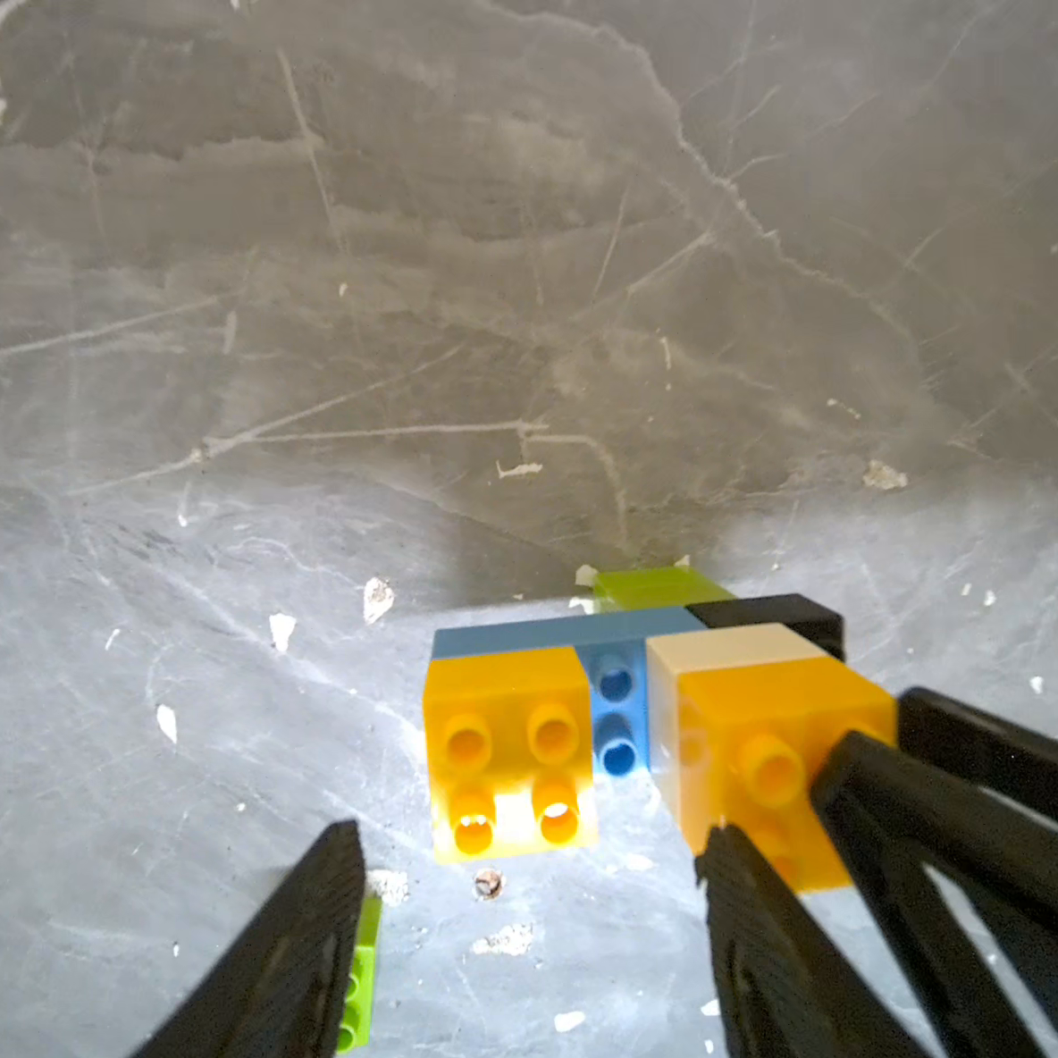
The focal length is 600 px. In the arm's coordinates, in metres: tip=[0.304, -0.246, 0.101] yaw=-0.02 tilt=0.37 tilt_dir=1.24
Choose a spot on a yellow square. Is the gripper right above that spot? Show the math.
Yellow square: pixel (510, 751)
Where the gripper would land: (512, 792)
Error right in the image ≈ 0.000 m
Error up in the image ≈ 0.007 m
Image right, in the arm's axes = (cos(yaw), sin(yaw)) = (cos(-0.02), sin(-0.02)) = (1.000, -0.020)
Image up, in the arm's axes = (-sin(yaw), cos(yaw)) = (0.020, 1.000)
Move = error right × image right + error up × image up = 0.000 × (1.000, -0.020) + 0.007 × (0.020, 1.000) = (0.000, 0.007) m
Goal = tip + move = (0.304, -0.246) + (0.000, 0.007) = (0.304, -0.239) m
Length of the move = √(0.000² + 0.007²) = 0.007 m
Lined up (within 0.02 m)? 0.007 < 0.02, so yes
